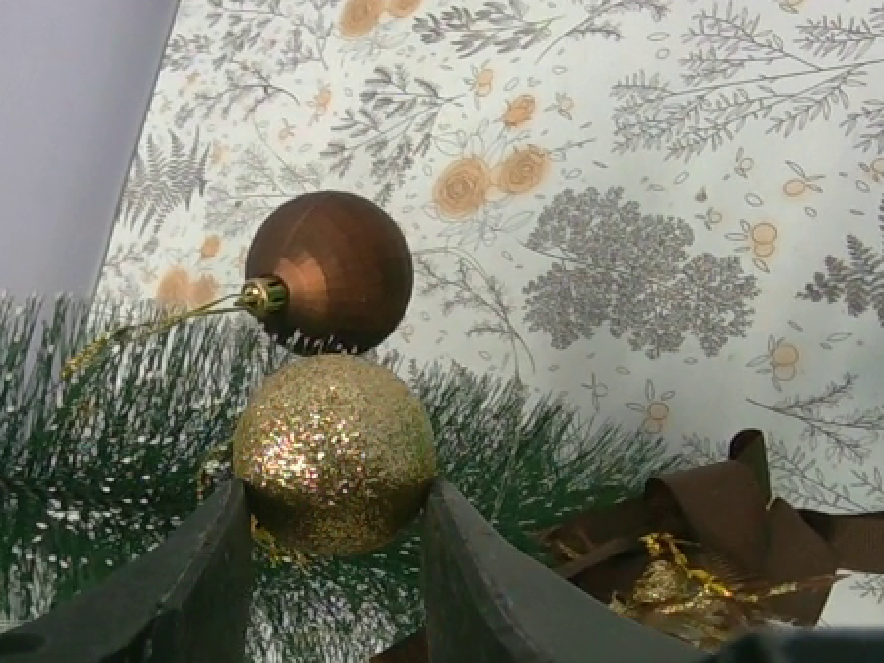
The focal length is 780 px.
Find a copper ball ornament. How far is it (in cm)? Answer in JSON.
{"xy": [326, 289], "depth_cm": 20.0}
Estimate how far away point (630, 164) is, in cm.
41.0
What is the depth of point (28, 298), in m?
0.768
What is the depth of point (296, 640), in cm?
19.6
